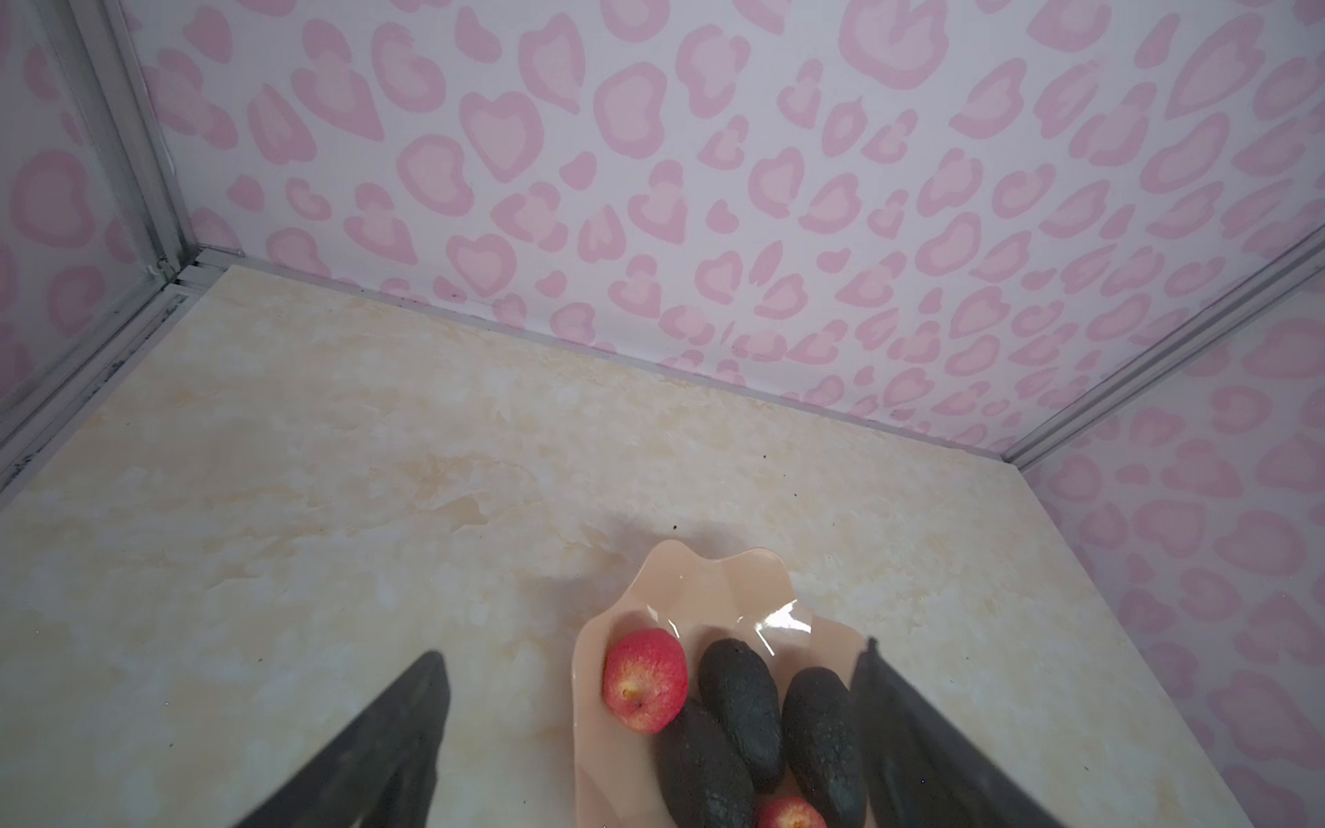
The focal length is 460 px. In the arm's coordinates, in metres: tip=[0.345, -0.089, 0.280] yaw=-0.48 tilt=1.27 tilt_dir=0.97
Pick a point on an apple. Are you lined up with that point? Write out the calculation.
Apple: at (646, 679)
Going straight down, the gripper lands: below the picture
Offset right in the picture ~ 0.079 m
Offset up in the picture ~ 0.063 m
Picture right, in the arm's axes = (cos(yaw), sin(yaw)) = (cos(-0.48), sin(-0.48)) = (0.887, -0.462)
Picture up, in the arm's axes = (-sin(yaw), cos(yaw)) = (0.462, 0.887)
Move = offset right * picture right + offset up * picture up = 0.079 * (0.887, -0.462) + 0.063 * (0.462, 0.887) = (0.099, 0.019) m
Goal = tip + move = (0.345, -0.089) + (0.099, 0.019) = (0.444, -0.070) m
Length of the move = sqrt(0.099**2 + 0.019**2) = 0.101 m
Lined up (within 0.02 m)? 0.101 >= 0.02, so no
